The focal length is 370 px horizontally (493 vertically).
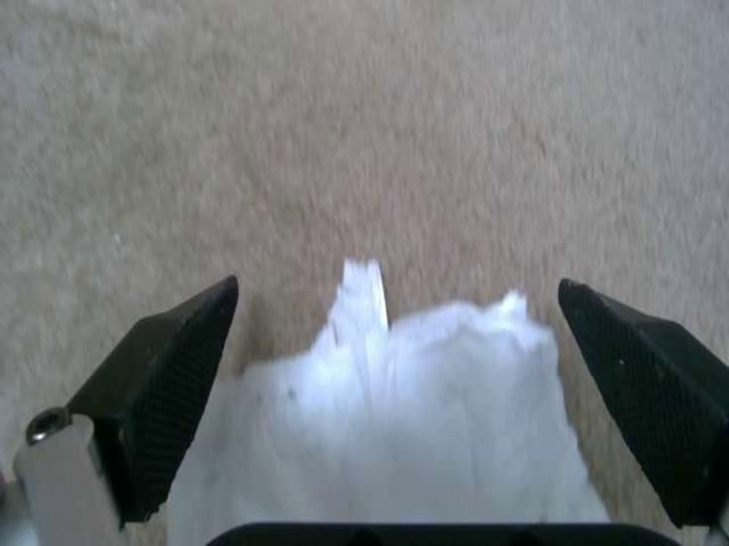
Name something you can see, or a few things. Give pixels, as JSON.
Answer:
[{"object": "floor", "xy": [364, 136]}, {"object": "white tissue", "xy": [425, 395]}]

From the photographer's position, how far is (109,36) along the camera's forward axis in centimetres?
17.1

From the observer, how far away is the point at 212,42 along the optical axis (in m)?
0.173

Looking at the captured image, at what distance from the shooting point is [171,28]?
0.572ft

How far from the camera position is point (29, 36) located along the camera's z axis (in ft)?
0.549

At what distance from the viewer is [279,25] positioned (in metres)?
0.178

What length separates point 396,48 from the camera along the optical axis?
18.1 centimetres

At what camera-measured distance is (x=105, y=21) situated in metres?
0.173
